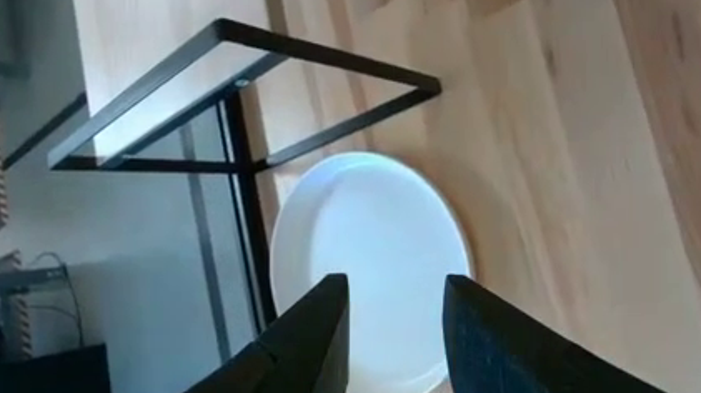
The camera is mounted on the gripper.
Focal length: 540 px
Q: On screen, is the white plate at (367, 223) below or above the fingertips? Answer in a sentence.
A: In the photo, the white plate at (367, 223) is above the fingertips.
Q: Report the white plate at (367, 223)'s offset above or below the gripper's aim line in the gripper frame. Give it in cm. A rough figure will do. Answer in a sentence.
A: In gripper coordinates, the vertical correction needed to align with the white plate at (367, 223) is 10cm down.
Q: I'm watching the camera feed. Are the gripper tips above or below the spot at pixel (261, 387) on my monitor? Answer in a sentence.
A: In the image, the gripper tips are above the spot at pixel (261, 387).
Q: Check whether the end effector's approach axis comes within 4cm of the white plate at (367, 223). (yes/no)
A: no
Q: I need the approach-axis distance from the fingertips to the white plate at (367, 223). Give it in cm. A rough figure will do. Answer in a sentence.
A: Measured along the approach axis, the fingertips are short of the white plate at (367, 223) by 29cm.
